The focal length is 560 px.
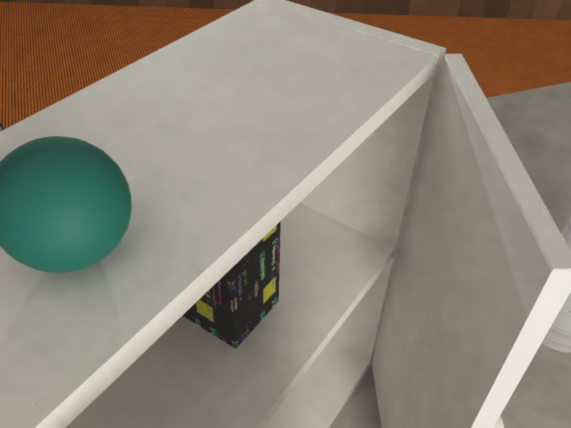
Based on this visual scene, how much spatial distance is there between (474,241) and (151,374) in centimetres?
25.8

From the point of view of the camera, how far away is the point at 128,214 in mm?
234

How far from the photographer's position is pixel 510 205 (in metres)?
0.295

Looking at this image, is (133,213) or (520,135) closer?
(133,213)

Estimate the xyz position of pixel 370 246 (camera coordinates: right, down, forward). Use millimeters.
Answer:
(81, 31, 538)

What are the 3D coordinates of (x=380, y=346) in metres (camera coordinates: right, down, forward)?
(0.107, 0.149, 0.633)

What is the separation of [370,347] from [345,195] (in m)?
0.212

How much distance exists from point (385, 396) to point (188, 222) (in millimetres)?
418

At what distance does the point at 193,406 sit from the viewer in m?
0.412

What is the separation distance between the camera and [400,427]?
539 mm

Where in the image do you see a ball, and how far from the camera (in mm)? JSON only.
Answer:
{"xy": [61, 204], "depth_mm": 208}

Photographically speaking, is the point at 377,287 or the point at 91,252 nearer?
the point at 91,252

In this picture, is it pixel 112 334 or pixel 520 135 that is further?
pixel 520 135

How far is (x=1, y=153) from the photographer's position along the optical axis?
307 millimetres

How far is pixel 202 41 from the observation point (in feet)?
1.350

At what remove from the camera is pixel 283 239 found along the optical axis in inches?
21.35

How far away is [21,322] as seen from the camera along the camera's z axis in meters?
0.225

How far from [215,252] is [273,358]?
0.700ft
